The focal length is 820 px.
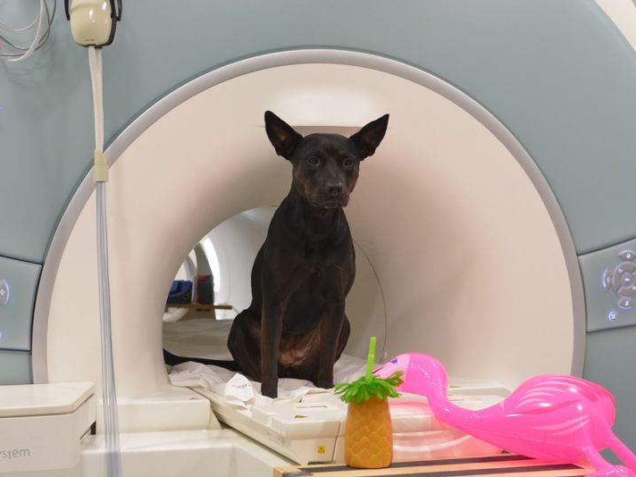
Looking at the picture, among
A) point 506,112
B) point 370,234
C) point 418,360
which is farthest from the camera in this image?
point 370,234

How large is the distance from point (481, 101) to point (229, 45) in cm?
54

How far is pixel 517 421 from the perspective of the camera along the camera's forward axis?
128 centimetres

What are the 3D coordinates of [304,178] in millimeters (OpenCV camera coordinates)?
(-28, -123, 1670)

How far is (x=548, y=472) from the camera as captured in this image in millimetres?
1237

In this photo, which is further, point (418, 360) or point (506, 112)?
point (506, 112)

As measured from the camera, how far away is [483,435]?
133cm

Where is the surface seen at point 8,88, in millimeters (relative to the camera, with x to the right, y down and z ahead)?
(-577, -279, 1527)

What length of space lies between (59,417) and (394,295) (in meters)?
1.15

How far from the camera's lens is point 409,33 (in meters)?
1.71

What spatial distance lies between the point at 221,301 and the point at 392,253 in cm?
160

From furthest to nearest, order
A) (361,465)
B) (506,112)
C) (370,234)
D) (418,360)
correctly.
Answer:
(370,234), (506,112), (418,360), (361,465)

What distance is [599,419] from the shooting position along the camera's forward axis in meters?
1.27

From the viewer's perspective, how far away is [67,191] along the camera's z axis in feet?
5.07

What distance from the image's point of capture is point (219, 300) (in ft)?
12.0

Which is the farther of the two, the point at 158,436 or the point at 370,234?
the point at 370,234

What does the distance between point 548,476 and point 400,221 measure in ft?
3.14

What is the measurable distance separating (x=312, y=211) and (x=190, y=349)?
923 millimetres

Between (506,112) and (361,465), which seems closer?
(361,465)

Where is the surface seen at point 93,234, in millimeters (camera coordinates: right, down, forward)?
(-428, -8, 1559)

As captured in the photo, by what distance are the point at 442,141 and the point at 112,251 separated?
0.72m

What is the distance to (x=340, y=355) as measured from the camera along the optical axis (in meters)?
2.33

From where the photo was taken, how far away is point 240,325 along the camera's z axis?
6.73 ft
